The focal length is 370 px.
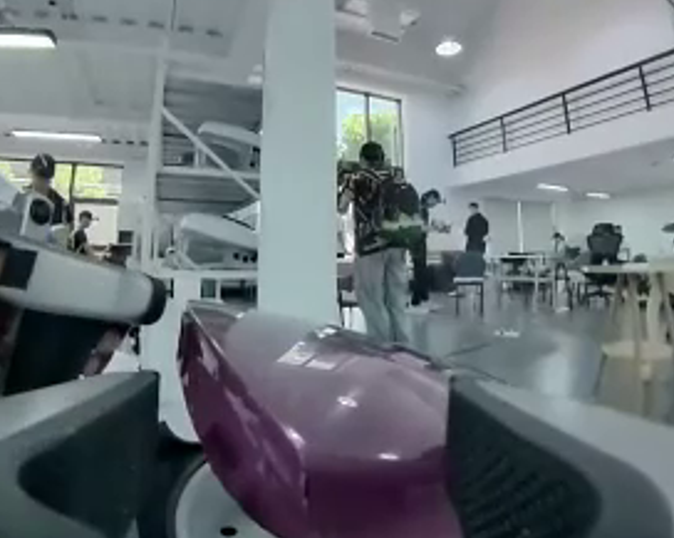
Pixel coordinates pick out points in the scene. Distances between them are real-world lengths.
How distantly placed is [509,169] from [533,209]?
1.107 metres

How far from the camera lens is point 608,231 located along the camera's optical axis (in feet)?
15.903

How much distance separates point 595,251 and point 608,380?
11.154ft

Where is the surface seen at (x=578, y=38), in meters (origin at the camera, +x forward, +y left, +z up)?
(5.324, -4.441, 3.874)

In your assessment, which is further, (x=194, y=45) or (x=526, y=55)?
(x=526, y=55)

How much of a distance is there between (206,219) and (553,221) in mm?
7800

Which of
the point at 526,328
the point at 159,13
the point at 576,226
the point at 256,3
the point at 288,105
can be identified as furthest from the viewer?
the point at 576,226

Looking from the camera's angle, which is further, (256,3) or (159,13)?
(159,13)

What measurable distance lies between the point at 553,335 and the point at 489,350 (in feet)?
2.834

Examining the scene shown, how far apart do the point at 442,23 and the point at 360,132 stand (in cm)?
298.4

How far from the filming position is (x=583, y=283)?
16.727 ft

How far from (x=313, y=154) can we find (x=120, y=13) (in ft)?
7.569

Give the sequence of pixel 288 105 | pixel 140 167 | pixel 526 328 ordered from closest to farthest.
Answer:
pixel 288 105 → pixel 526 328 → pixel 140 167

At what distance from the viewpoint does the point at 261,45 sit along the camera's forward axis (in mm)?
2493

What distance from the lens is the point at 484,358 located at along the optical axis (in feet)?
10.107

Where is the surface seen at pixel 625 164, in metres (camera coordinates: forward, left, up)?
(5.710, -5.196, 1.632)

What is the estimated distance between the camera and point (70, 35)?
2.188 metres

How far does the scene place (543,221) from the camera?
24.158 feet

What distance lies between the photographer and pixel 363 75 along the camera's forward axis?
7.451 metres

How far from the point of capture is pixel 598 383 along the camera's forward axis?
2.171 metres

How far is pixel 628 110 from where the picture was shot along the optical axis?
4.902 m

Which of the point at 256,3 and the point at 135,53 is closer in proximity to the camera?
the point at 256,3

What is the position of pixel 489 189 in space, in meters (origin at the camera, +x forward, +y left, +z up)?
(7.561, -3.235, 1.587)
